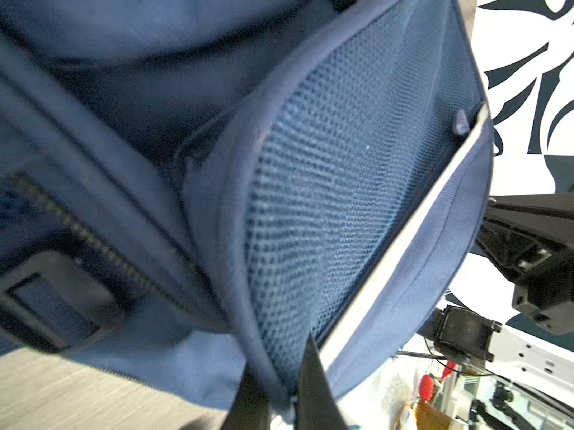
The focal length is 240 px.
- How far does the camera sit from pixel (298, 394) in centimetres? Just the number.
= 6.6
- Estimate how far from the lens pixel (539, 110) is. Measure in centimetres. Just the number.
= 56.6
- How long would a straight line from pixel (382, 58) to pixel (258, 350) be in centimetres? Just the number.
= 8.8
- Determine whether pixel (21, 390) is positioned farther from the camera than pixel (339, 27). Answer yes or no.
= yes
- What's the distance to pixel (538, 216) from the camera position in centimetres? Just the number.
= 17.4
